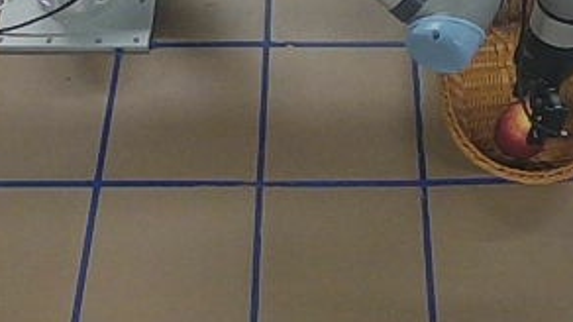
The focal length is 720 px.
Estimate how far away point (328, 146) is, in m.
1.093
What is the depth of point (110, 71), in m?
1.156
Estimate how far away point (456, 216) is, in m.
1.036
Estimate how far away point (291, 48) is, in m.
1.179
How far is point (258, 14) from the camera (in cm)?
121.1
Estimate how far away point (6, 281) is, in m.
0.994
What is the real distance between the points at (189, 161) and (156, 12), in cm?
27.6
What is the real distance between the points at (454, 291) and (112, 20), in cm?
68.4
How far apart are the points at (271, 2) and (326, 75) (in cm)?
17.0
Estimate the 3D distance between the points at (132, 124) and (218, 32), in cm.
20.6
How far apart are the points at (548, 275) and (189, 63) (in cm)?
62.8
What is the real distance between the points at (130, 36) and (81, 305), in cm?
42.5
